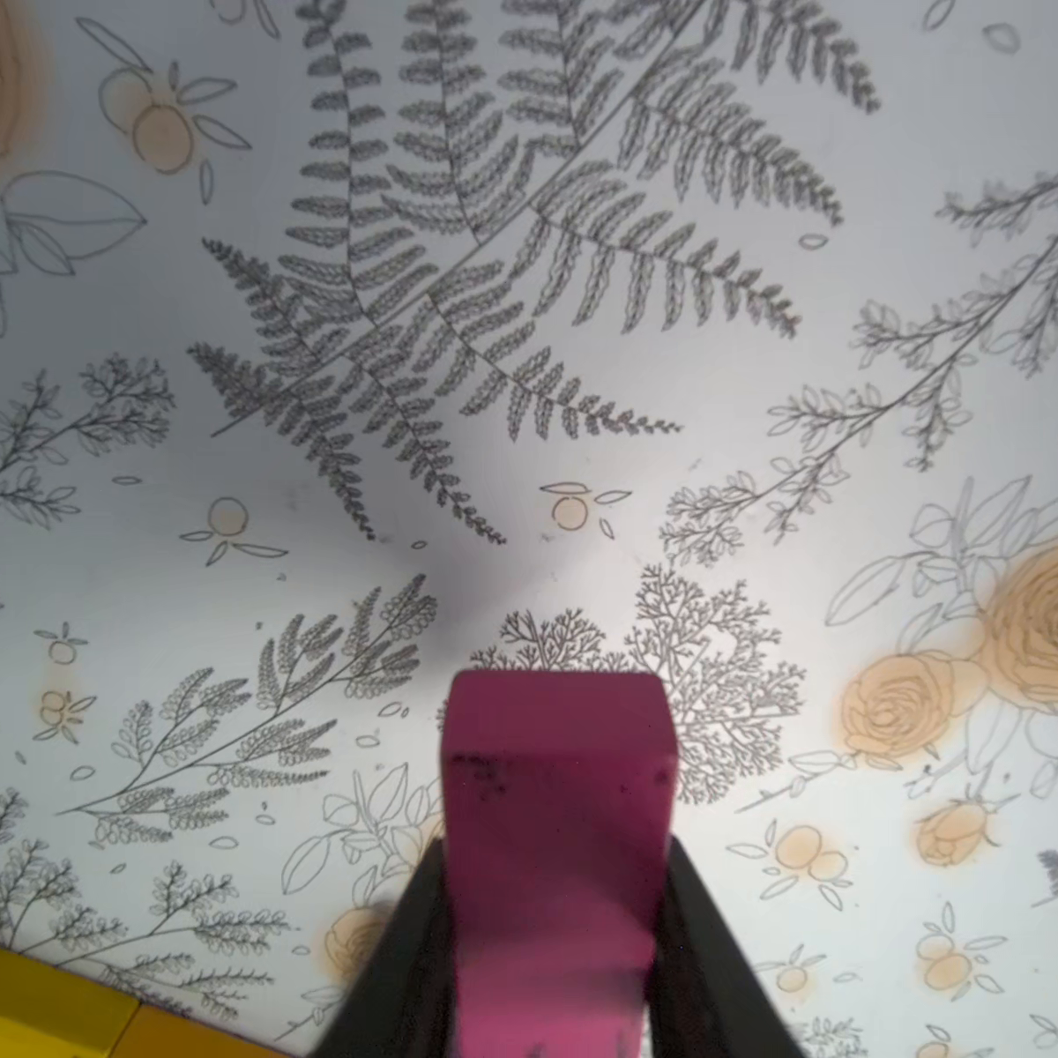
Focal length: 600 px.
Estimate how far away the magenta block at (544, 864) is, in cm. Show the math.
Actual size ≈ 2.8 cm
Opposite edges: (446, 864), (665, 864)
Size in pixels = 665 − 446 = 219 px
Distance from the camera = focal length × actual size / size in pixels = 600 × 2.8 / 219 = 7.7 cm
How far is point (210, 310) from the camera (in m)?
0.116
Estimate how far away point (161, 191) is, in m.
0.110
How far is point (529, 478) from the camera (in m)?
0.125
